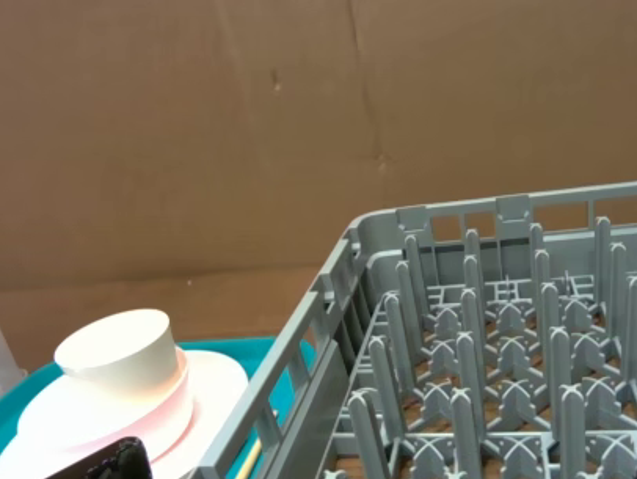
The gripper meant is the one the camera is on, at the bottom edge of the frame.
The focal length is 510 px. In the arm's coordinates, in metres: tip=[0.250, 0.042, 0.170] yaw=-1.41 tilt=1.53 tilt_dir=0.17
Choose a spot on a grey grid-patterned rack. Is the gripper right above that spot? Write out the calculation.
Grey grid-patterned rack: at (529, 346)
Where the gripper would land: below the picture
Error right in the picture ≈ 0.082 m
Error up in the picture ≈ 0.280 m
Picture right, in the arm's axes = (cos(yaw), sin(yaw)) = (cos(-1.41), sin(-1.41)) = (0.160, -0.987)
Picture up, in the arm's axes = (-sin(yaw), cos(yaw)) = (0.987, 0.160)
Move = error right · picture right + error up · picture up = 0.082 · (0.160, -0.987) + 0.280 · (0.987, 0.160) = (0.289, -0.036) m
Goal = tip + move = (0.250, 0.042) + (0.289, -0.036) = (0.539, 0.006) m
Length of the move = √(0.289² + (-0.036)²) = 0.291 m
Lined up (within 0.02 m)? 0.291 ≥ 0.02, so no
